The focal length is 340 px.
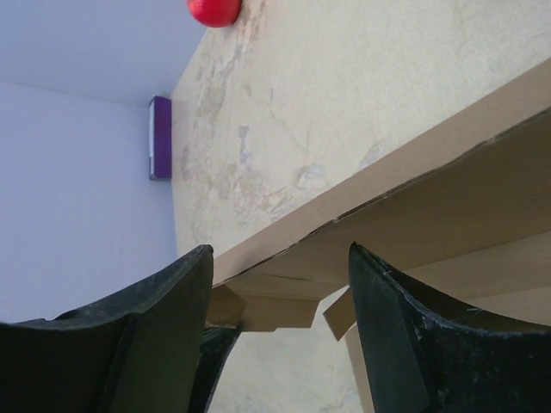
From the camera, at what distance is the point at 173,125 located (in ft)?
2.529

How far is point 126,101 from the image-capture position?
2.597ft

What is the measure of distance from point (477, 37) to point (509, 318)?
219 mm

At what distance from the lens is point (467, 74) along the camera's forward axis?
0.227 meters

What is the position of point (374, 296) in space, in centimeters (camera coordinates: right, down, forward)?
(3.0, 2.7, 10.9)

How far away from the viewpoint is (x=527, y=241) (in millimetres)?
198

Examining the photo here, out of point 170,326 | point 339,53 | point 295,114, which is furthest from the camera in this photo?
point 295,114

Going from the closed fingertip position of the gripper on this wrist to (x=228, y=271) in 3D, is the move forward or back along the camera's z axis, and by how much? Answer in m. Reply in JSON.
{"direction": "forward", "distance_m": 0.057}

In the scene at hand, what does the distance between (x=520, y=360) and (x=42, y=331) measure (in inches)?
2.60

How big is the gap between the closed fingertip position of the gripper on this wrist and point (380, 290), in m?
0.057

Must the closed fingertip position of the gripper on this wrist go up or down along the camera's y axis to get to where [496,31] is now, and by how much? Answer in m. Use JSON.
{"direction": "up", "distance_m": 0.132}

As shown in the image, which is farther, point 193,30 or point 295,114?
point 193,30

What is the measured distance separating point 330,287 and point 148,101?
715mm

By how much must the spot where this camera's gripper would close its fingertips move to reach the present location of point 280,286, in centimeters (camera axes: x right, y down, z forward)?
(0.0, 3.3, 8.4)

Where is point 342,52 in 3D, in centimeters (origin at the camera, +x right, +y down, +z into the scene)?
(5.8, -15.4, 32.5)

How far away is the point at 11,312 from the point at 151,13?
0.581 meters

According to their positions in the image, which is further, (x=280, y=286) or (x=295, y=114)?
(x=295, y=114)

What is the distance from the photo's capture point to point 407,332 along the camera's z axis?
0.080 metres

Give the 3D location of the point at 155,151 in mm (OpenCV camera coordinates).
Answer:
(-286, -137, 761)

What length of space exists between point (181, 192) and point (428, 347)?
0.703 meters

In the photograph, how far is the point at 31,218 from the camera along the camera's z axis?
648 mm

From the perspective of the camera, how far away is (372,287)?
0.111 meters

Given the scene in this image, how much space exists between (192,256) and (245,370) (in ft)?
1.376

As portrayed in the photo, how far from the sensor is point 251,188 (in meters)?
0.469

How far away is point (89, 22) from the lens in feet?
1.859

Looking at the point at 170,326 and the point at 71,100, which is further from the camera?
the point at 71,100

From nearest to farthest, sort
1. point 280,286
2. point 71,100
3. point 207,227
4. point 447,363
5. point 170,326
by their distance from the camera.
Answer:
point 447,363 → point 170,326 → point 280,286 → point 207,227 → point 71,100
